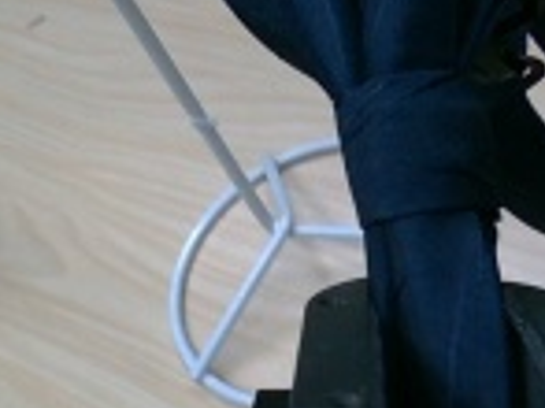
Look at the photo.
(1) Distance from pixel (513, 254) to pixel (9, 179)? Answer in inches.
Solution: ~11.5 in
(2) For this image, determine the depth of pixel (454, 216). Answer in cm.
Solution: It's about 8.5 cm away.
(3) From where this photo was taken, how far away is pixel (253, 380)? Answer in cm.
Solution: Approximately 31.9 cm.
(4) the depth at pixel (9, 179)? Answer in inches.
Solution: About 18.7 in from the camera.
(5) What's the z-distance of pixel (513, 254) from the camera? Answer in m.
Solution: 0.307 m, roughly.
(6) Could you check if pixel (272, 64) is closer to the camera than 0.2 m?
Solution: Nope.
